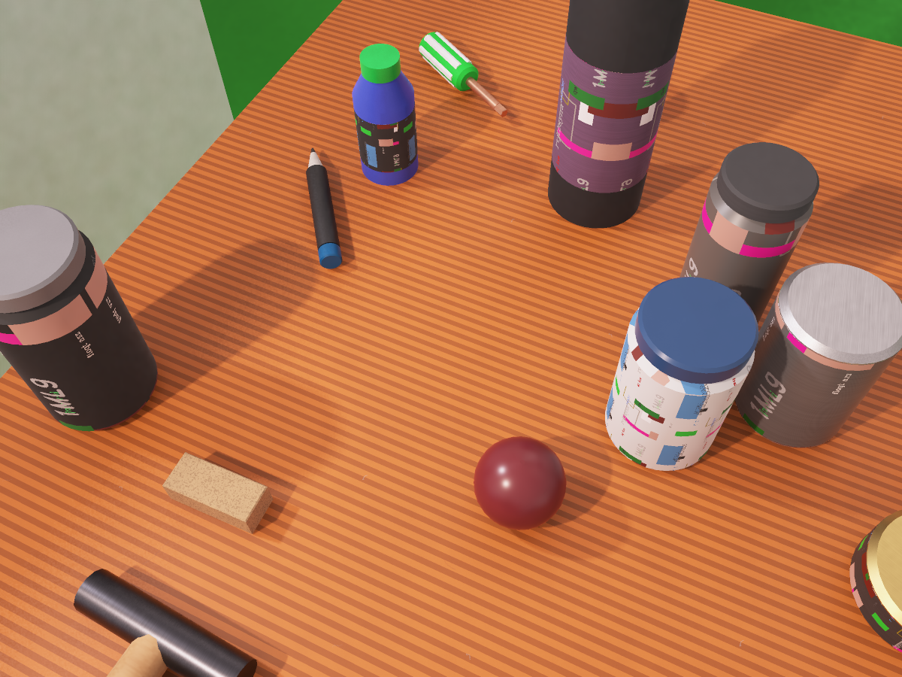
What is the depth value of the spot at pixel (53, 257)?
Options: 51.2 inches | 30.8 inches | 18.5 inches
18.5 inches
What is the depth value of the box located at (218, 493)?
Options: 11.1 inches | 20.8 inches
20.8 inches
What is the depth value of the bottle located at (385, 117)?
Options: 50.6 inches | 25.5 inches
25.5 inches
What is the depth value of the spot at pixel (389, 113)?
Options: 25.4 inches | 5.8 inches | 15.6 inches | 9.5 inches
25.4 inches
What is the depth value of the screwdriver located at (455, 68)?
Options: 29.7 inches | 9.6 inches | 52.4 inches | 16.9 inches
29.7 inches
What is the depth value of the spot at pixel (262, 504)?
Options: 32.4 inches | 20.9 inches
20.9 inches
